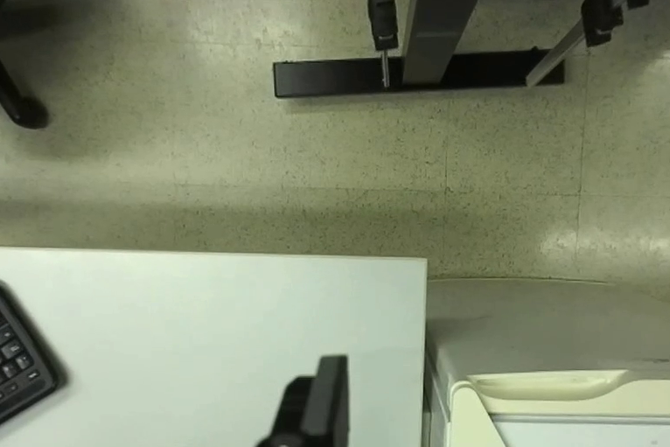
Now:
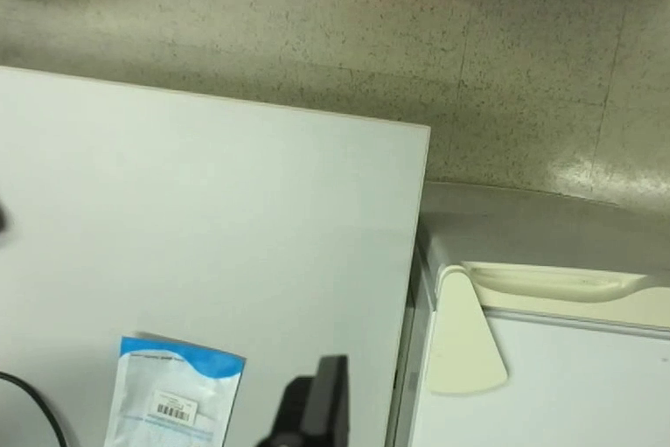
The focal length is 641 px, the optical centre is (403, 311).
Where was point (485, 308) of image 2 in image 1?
[492, 414]
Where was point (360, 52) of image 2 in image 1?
[354, 174]
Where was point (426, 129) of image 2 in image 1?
[423, 261]
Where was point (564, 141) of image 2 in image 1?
[547, 230]
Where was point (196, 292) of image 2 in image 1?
[237, 420]
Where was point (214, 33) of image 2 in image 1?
[222, 172]
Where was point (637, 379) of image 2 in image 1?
out of view
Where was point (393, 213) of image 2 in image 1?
[403, 333]
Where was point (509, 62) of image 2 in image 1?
[488, 167]
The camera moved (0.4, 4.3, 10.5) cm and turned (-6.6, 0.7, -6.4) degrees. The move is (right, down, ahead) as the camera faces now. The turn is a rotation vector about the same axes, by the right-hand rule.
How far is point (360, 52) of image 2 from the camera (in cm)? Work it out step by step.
Match in image 1: (354, 174)
Lens distortion: small
With the camera's turn undone = (354, 174) rotated by (6.6, -0.7, 6.4) degrees = (365, 89)
Disparity in y = 89 - 52 = 37 px
Pixels from centre = 89 - 311 = -222 px
Depth = (focal length · move down - pixels from centre · move ahead) / disparity = (641 · 4.3 - (-222) · 10.5) / 37 = (2756.3 - (-2331)) / 37 = 5087.3 / 37 = 137.5 cm
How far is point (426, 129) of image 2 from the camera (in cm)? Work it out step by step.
Match in image 1: (423, 261)
Lens distortion: small
With the camera's turn undone = (423, 261) rotated by (6.6, -0.7, 6.4) degrees = (425, 188)
Disparity in y = 188 - 129 = 59 px
Pixels from centre = 188 - 311 = -123 px
Depth = (focal length · move down - pixels from centre · move ahead) / disparity = (641 · 4.3 - (-123) · 10.5) / 59 = (2756.3 - (-1291.5)) / 59 = 4047.8 / 59 = 68.6 cm
